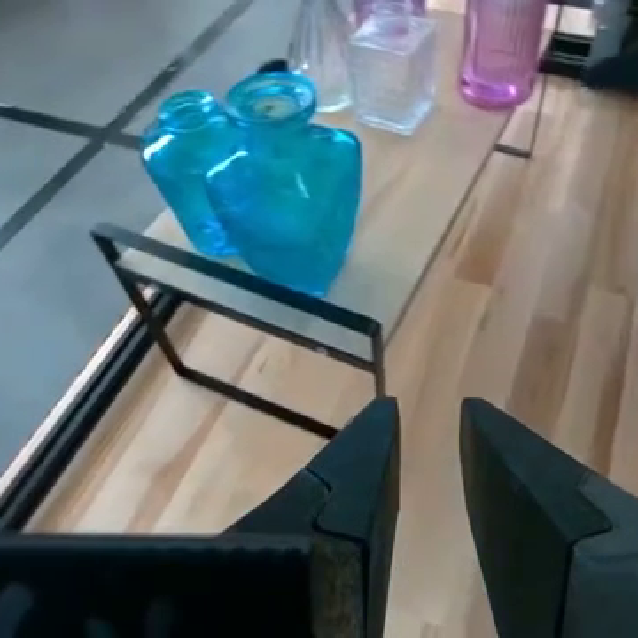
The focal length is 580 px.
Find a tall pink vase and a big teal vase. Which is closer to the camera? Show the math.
Tall pink vase: pixel (505, 85), depth ≈ 46.3 cm
Big teal vase: pixel (284, 183), depth ≈ 29.1 cm
Depths: 29.1 < 46.3
Closer to the camera: big teal vase
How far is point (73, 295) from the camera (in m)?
1.661
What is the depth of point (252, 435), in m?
0.469
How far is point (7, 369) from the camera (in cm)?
151.6
